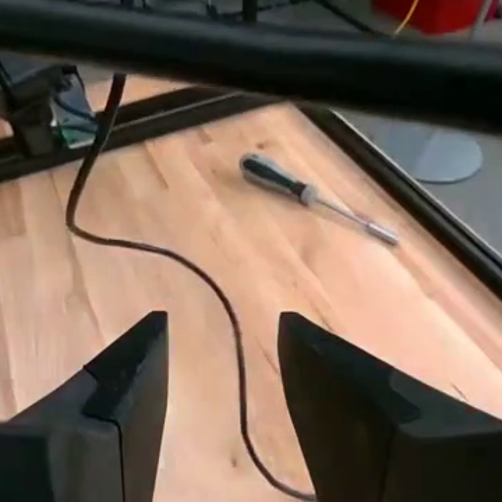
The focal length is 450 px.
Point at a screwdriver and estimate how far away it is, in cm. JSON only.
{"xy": [264, 173], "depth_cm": 53.0}
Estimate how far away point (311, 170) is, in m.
0.558
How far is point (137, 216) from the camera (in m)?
0.527
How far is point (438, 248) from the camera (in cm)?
46.4
